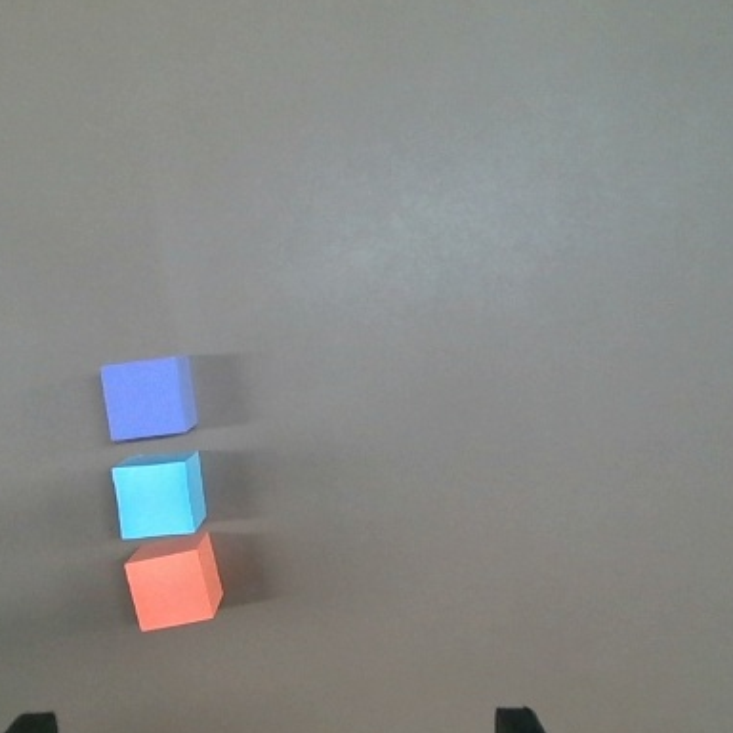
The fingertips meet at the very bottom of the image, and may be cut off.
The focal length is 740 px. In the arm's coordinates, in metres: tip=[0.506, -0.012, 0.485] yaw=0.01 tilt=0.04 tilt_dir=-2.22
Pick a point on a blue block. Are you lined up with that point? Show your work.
Blue block: at (161, 495)
Where the gripper would land: (323, 439)
Offset right in the picture ≈ -0.129 m
Offset up in the picture ≈ -0.036 m
Picture right, in the arm's axes = (cos(yaw), sin(yaw)) = (cos(0.01), sin(0.01)) = (1.000, 0.010)
Picture up, in the arm's axes = (-sin(yaw), cos(yaw)) = (-0.010, 1.000)
Move = offset right × picture right + offset up × picture up = -0.129 × (1.000, 0.010) + (-0.036) × (-0.010, 1.000) = (-0.129, -0.037) m
Goal = tip + move = (0.506, -0.012) + (-0.129, -0.037) = (0.377, -0.049) m
Length of the move = √((-0.129)² + (-0.037)²) = 0.134 m
Lined up (within 0.02 m)? 0.134 ≥ 0.02, so no
